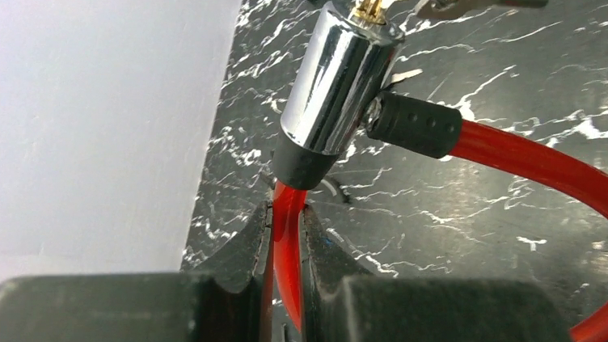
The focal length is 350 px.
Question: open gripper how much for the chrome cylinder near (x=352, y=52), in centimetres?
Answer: 2.3

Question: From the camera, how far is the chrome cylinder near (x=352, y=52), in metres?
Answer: 0.093

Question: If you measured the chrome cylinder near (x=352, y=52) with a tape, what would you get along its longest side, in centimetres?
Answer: 4.0

